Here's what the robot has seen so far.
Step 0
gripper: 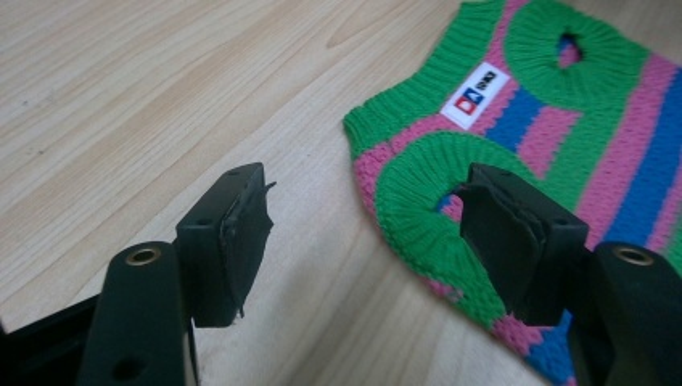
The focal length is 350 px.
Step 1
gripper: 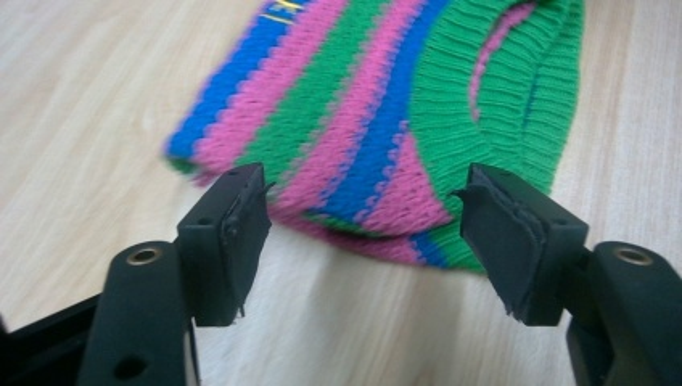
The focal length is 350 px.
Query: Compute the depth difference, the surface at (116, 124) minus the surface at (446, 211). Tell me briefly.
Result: The surface at (116, 124) sits 5.3 cm further back.
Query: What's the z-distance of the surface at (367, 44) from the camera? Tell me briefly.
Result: It's about 14.4 cm away.
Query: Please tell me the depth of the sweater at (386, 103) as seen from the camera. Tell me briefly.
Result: The camera is 13.5 cm from the sweater at (386, 103).
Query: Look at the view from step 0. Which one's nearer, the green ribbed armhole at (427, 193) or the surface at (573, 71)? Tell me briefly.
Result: The closer one is the green ribbed armhole at (427, 193).
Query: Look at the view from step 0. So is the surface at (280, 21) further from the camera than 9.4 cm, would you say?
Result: Yep
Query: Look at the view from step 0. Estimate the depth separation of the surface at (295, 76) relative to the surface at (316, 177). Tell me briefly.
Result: 2.3 cm.
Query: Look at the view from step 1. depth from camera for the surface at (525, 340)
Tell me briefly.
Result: About 11.0 cm from the camera.
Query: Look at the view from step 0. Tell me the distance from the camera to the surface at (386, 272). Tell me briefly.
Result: Close to 13.0 cm.
